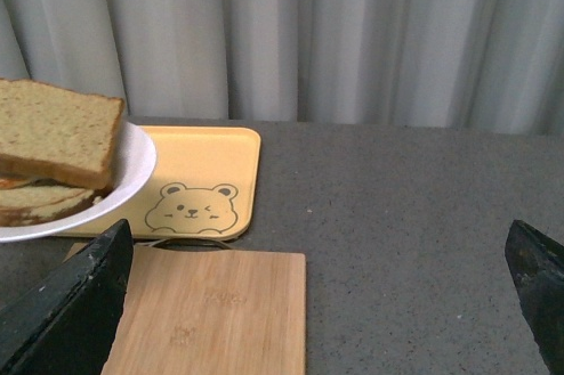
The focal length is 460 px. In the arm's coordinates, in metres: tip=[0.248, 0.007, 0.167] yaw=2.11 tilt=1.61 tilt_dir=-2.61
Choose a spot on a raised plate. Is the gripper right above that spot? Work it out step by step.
Raised plate: at (129, 176)
Where the gripper would land: below the image
Gap right in the image ≈ -0.141 m
Gap up in the image ≈ 0.264 m
Image right, in the arm's axes = (cos(yaw), sin(yaw)) = (cos(2.11), sin(2.11)) = (-0.513, 0.858)
Image up, in the arm's axes = (-sin(yaw), cos(yaw)) = (-0.858, -0.513)
Move = gap right × image right + gap up × image up = -0.141 × (-0.513, 0.858) + 0.264 × (-0.858, -0.513) = (-0.154, -0.256) m
Target = tip + move = (0.248, 0.007) + (-0.154, -0.256) = (0.094, -0.249) m
Length of the move = √((-0.154)² + (-0.256)²) = 0.299 m
Lined up (within 0.02 m)? 0.299 ≥ 0.02, so no
